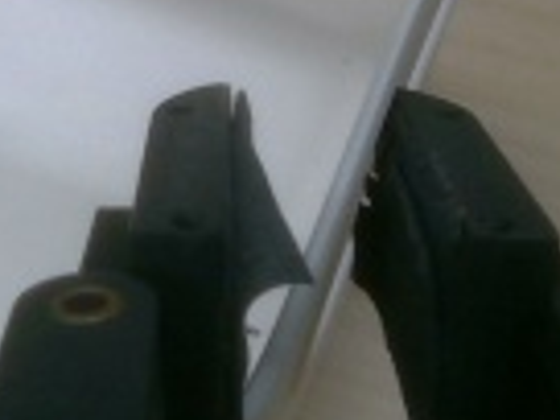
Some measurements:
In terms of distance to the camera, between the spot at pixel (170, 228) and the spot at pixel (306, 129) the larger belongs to the spot at pixel (306, 129).
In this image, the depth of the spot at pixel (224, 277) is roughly 0.076 m.
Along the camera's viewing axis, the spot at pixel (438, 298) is 0.076 m out.
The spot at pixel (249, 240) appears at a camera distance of 0.083 m.
